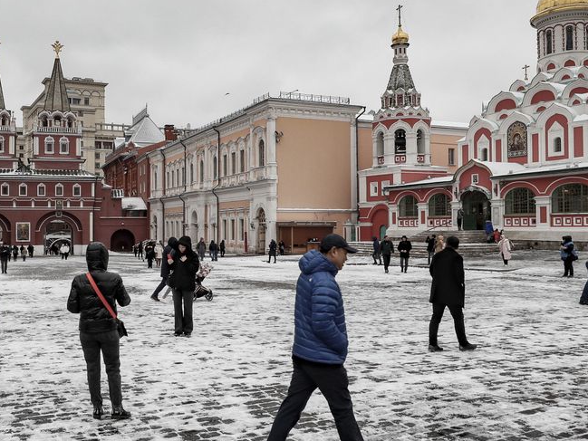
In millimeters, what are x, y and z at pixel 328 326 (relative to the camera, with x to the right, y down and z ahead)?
(210, 706, 4151)

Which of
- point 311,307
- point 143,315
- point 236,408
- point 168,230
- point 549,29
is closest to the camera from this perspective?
point 311,307

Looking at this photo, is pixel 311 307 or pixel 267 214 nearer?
pixel 311 307

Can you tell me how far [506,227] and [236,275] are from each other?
78.2 feet

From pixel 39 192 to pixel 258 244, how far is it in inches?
952

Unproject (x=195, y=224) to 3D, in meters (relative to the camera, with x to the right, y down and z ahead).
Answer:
(-9.54, 0.37, 57.73)

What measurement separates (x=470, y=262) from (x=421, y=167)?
17980mm

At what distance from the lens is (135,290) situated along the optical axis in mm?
17905

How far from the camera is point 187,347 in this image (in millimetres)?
8816

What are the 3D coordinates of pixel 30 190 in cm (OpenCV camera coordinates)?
(-2576, -293, 5631)

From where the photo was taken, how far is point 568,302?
14.9m

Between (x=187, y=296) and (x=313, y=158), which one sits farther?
(x=313, y=158)

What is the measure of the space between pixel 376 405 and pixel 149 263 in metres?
27.1

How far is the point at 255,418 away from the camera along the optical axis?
5592 mm

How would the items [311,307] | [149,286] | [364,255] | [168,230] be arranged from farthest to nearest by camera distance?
[168,230] > [364,255] > [149,286] > [311,307]

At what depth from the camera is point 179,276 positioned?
9.73 metres

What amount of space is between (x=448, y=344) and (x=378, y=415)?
3915 millimetres

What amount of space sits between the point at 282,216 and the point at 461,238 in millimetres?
12695

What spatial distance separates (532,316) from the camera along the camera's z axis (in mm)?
12717

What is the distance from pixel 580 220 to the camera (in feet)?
127

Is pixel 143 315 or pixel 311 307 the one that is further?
pixel 143 315

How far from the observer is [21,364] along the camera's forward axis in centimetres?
740

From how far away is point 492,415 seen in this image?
6070 millimetres
